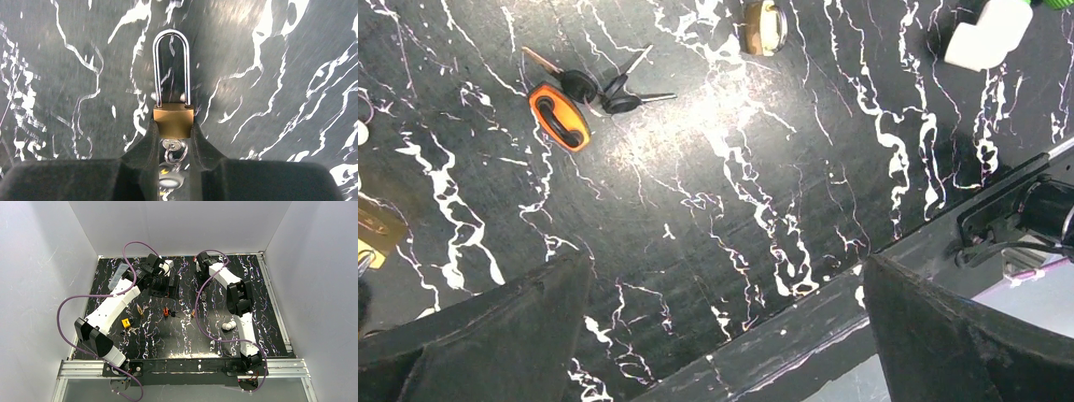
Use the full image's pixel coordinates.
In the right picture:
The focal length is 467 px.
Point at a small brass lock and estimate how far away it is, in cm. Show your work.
Pixel: (763, 28)
Endpoints: (766, 0), (766, 54)
Size in the image = 54 - 0 = 54 px
True size ≈ 3.6 cm
Depth = focal length * true size / size in the image = 467 * 3.6 / 54 = 31.1 cm
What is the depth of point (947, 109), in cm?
44.0
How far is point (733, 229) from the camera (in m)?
0.40
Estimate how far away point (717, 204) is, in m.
0.39
